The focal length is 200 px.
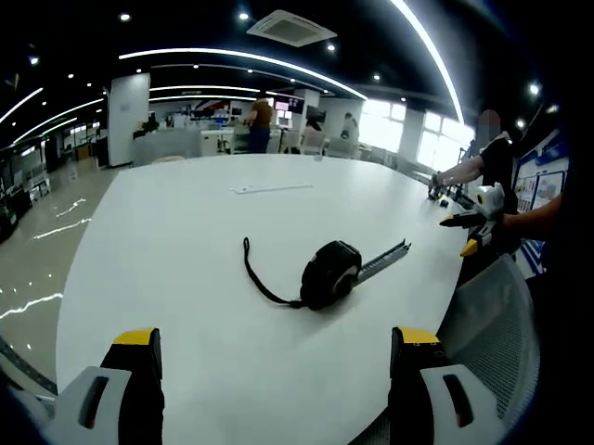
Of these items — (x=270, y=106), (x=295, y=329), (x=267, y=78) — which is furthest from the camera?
(x=267, y=78)

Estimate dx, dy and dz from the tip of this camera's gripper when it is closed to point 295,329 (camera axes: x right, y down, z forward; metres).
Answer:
(0.009, 0.059, 0.107)

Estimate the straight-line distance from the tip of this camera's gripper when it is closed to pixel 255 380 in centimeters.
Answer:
10.8

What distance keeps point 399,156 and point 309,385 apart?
5949 mm

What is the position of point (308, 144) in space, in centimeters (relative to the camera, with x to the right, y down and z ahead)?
(37.3, -144.5, 291.5)

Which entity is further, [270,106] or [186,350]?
[270,106]

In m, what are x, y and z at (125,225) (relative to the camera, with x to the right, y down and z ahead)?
(-0.366, -0.020, 0.345)

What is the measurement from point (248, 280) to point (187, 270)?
9.7 cm

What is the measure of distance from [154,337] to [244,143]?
3.306 metres

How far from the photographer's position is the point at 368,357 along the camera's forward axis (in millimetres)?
192

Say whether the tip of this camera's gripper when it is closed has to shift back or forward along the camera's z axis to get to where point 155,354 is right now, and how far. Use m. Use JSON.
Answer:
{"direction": "back", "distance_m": 0.046}

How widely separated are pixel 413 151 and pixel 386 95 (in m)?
1.943

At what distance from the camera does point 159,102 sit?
4149 mm

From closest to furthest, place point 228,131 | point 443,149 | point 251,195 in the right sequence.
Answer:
point 251,195
point 228,131
point 443,149

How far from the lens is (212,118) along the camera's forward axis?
15.509ft

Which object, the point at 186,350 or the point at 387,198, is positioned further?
the point at 387,198

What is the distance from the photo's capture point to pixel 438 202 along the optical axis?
3.234 ft

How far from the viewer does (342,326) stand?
231mm

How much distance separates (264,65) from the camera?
379.4cm

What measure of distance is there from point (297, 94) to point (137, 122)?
5.322 m

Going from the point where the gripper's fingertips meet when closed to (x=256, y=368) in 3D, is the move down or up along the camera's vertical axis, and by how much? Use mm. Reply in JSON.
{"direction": "down", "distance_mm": 84}

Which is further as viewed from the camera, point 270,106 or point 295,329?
point 270,106

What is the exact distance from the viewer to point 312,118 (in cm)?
359.4

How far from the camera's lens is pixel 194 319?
8.28 inches

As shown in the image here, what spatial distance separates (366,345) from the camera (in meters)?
0.207

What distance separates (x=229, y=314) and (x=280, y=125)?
3898 mm

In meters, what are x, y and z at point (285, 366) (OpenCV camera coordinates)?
(0.000, 0.143, 0.179)
